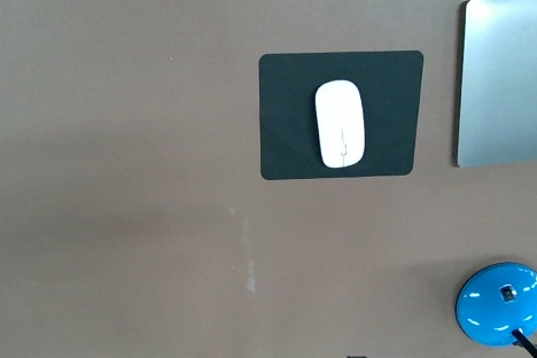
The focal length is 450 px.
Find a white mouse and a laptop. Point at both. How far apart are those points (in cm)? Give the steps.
White mouse: at (339, 107), depth ≈ 55.1 cm
Laptop: at (535, 48), depth ≈ 55.1 cm
Offset in the image plane ≈ 25.7 cm
Depth offset = 55.1 − 55.1 = 0.0 cm
Total distance = √(offset in the image plane² + depth offset²) = √(25.7² + 0.0²) = 25.7 cm
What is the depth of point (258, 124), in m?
0.574
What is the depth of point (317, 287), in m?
0.662
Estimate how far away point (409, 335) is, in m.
0.699
